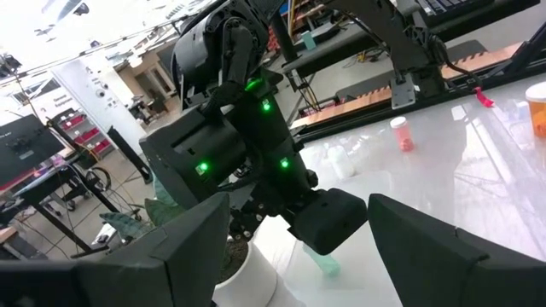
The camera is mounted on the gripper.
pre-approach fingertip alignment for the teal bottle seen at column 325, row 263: 5.5 centimeters right; 20.1 centimeters down.
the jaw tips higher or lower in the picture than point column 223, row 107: Lower.
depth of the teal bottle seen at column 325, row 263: 36.1 centimeters.
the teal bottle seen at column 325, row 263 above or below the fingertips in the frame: Below.
